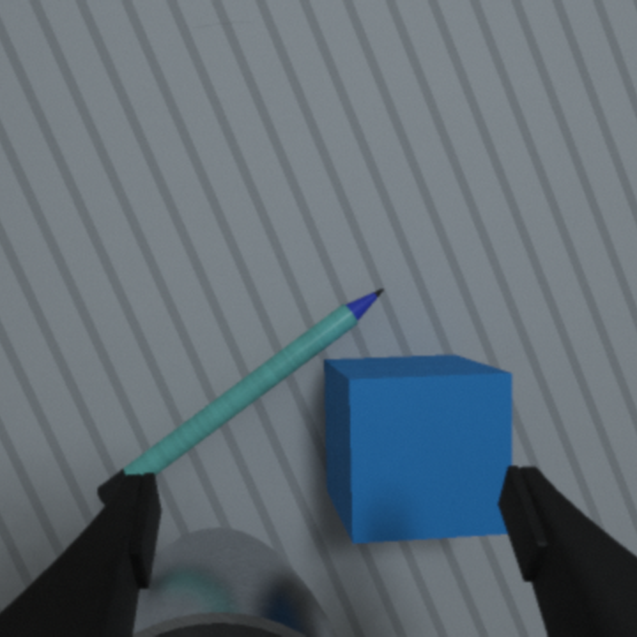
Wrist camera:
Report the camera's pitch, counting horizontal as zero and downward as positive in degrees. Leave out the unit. 81
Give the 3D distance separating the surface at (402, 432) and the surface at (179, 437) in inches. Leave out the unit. 3.7
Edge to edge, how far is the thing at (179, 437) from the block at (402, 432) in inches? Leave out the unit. 0.2
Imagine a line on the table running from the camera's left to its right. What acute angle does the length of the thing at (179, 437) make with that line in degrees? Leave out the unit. 36
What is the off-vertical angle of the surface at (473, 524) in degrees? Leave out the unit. 90
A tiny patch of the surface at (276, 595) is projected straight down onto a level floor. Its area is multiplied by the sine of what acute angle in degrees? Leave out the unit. 2
